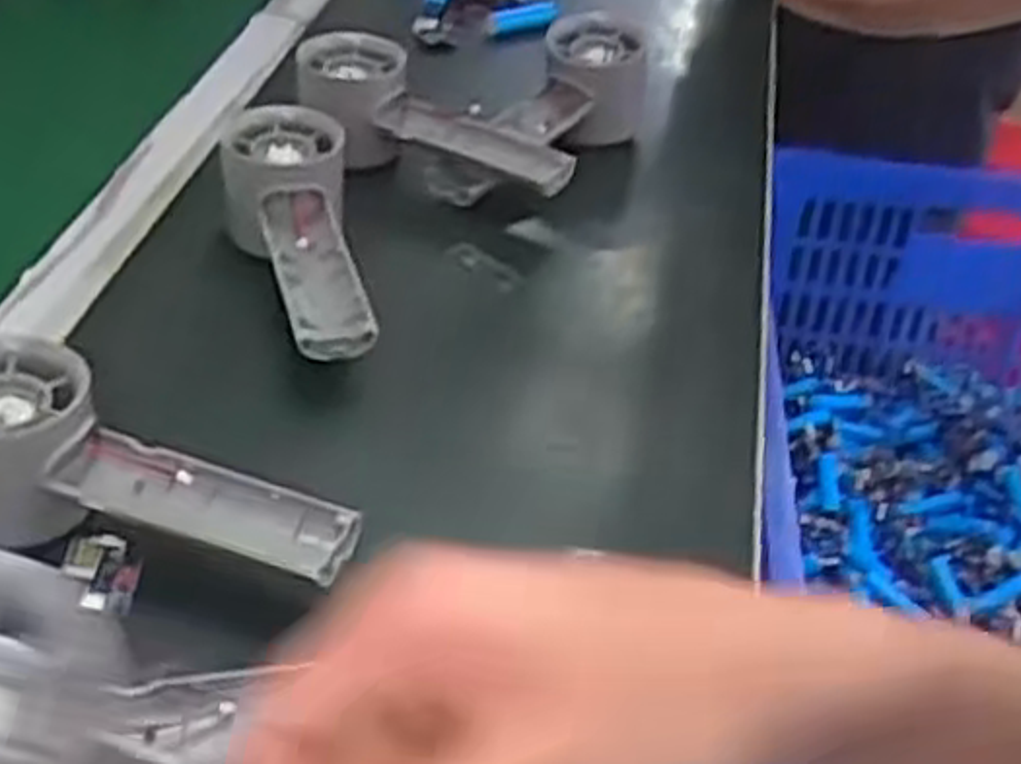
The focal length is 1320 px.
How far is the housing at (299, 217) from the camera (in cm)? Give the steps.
Opposite edges: (273, 105), (317, 362)
True span ≈ 12.0 cm
Span in the image = sqrt((317 - 273)^2 + (362 - 105)^2) = 261 px
Distance = focal length * true span / span in the image = 1320 * 12.0 / 261 = 60.7 cm
